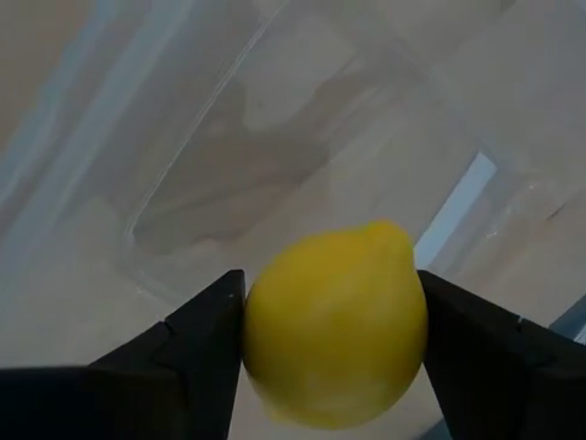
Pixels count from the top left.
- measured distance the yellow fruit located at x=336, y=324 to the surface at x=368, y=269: 1.4 cm
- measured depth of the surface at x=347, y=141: 14.8 cm
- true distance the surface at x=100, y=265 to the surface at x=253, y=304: 7.3 cm
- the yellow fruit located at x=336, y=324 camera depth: 8.3 cm
